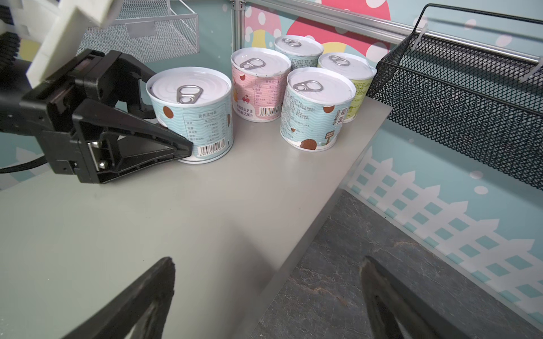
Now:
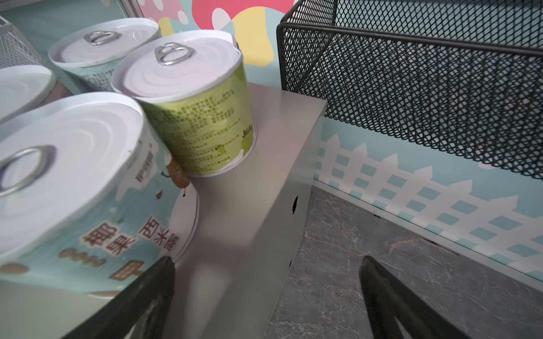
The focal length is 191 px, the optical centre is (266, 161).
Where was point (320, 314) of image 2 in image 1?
[334, 272]
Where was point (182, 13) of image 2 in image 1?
[278, 31]
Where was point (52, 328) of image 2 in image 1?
[286, 153]
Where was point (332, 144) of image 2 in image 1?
[365, 154]
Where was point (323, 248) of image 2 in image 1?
[342, 230]
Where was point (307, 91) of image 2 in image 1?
[381, 100]
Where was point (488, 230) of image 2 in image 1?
[474, 248]
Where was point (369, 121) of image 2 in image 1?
[414, 125]
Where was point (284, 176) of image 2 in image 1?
[374, 132]
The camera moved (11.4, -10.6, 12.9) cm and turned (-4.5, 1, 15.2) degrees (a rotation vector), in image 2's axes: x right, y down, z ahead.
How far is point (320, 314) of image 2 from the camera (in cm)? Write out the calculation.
Match in image 1: (334, 272)
Lens distortion: small, but non-square pixels can throw off triangulation
Depth by eye ≈ 36.1 cm
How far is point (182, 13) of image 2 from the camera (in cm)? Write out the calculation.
Match in image 1: (278, 31)
Lens distortion: small, but non-square pixels can throw off triangulation
Depth by eye ≈ 44.4 cm
